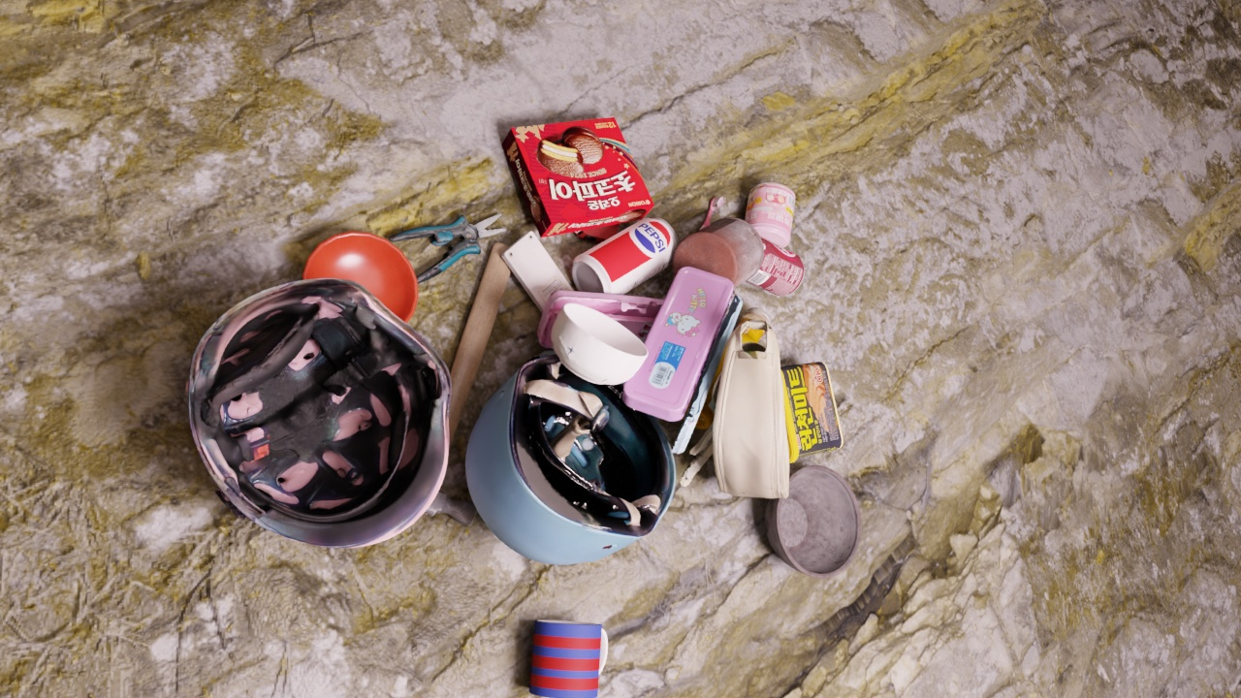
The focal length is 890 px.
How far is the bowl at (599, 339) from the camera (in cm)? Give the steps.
Edge pixels: (554, 323), (637, 372)
Actual size across the view ≈ 10.3 cm
Size in the image = √((637 - 554)² + (372 - 323)²) = 96 px
Distance = focal length · actual size / size in the image = 890 · 10.3 / 96 = 95.5 cm
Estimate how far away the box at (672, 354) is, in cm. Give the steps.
Edge pixels: (706, 271), (649, 414)
Actual size across the view ≈ 18.1 cm
Size in the image = √((706 - 649)² + (414 - 271)²) = 154 px
Distance = focal length · actual size / size in the image = 890 · 18.1 / 154 = 104.6 cm
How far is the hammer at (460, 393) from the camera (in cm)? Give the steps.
Edge pixels: (494, 243), (451, 517)
Actual size across the view ≈ 31.5 cm
Size in the image = √((494 - 451)² + (517 - 243)²) = 277 px
Distance = focal length · actual size / size in the image = 890 · 31.5 / 277 = 101.2 cm
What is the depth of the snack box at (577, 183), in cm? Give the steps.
Edge pixels: (550, 123), (596, 235)
Actual size across the view ≈ 15.2 cm
Size in the image = √((596 - 550)² + (235 - 123)²) = 121 px
Distance = focal length · actual size / size in the image = 890 · 15.2 / 121 = 111.8 cm
